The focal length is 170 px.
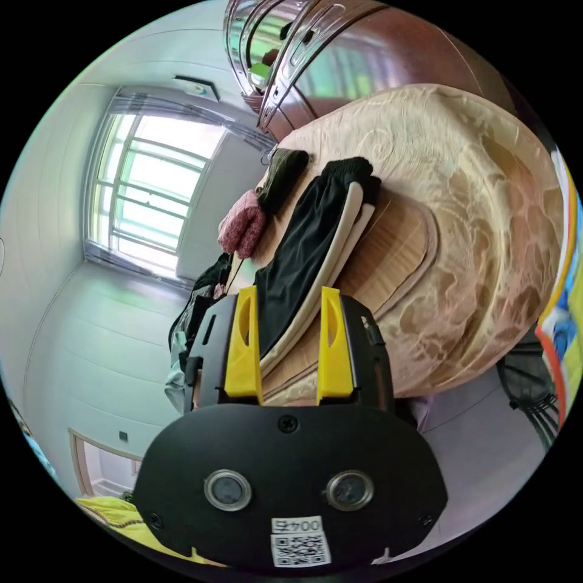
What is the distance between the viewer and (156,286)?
84.23 inches

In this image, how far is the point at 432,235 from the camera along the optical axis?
12.4cm

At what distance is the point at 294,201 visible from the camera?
1.610 ft

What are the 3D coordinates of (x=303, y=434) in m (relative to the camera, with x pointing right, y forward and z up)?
(0.004, 0.041, -0.043)

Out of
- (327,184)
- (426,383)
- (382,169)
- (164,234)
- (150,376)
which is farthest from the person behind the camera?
(164,234)

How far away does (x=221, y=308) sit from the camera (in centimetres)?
9.5

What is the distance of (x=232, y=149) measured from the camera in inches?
53.60

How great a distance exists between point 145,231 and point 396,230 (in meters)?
2.77

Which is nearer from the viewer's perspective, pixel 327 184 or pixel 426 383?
pixel 426 383

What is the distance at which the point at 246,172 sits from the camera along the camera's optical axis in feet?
5.13

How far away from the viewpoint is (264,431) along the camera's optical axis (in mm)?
42

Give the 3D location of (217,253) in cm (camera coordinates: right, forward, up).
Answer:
(-96.9, 210.8, 53.8)

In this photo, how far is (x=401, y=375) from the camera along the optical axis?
131 millimetres

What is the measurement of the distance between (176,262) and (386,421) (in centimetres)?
276.7

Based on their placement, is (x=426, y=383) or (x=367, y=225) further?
(x=367, y=225)

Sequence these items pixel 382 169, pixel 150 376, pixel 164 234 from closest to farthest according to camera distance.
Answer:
pixel 382 169, pixel 150 376, pixel 164 234

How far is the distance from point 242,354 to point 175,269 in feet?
8.87

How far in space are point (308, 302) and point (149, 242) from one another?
105.31 inches

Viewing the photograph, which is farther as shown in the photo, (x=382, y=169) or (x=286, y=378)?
(x=286, y=378)

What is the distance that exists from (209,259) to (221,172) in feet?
3.69

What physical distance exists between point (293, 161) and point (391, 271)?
52.4 cm

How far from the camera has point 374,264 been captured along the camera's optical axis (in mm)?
183

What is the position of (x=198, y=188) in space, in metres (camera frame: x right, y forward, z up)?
(-1.063, 1.566, 1.213)
